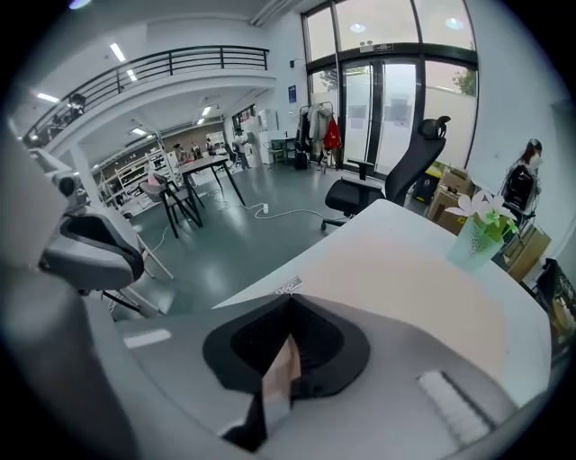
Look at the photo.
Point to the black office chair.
377,188

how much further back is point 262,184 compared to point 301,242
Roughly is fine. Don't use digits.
One hundred thirty centimetres.

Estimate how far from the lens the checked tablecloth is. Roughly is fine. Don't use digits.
No checked tablecloth in this image.

